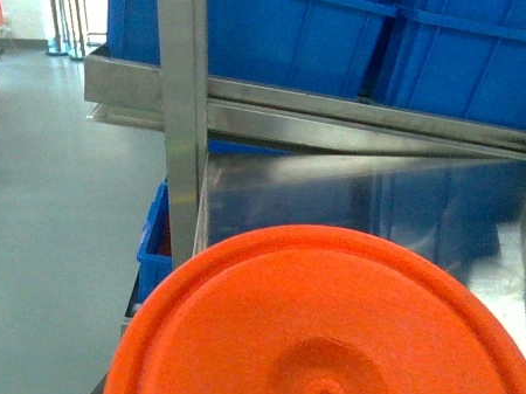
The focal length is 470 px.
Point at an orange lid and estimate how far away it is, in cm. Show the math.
Location: (309, 360)
Edges: (113, 360), (524, 360)
Apparent span = 524 - 113 = 411 px
True span ~ 5.9 cm
Distance = focal length * true span / apparent span = 470 * 5.9 / 411 = 6.7 cm
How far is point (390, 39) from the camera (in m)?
0.800
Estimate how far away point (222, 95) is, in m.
0.751
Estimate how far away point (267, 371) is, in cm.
7.0
